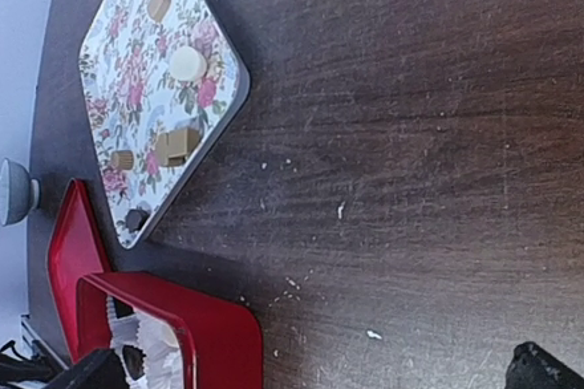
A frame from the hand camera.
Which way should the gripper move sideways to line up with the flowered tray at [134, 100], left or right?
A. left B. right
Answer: A.
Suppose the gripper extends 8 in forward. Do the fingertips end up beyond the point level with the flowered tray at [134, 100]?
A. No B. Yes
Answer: A.
